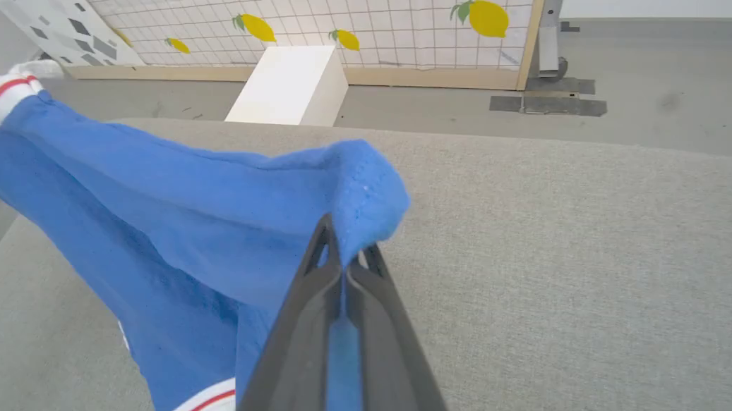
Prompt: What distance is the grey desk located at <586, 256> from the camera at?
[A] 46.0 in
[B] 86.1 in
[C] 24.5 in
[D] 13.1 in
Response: [D]

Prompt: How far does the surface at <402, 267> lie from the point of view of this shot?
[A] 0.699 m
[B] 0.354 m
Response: [B]

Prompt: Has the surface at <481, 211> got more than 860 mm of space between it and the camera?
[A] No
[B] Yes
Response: [A]

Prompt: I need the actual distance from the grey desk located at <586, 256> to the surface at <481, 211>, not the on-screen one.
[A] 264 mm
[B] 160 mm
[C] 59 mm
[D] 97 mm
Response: [D]

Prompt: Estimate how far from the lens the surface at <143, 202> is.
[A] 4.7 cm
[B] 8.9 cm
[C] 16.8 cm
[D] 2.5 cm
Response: [C]

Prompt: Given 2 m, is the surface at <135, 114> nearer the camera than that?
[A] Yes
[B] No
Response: [A]

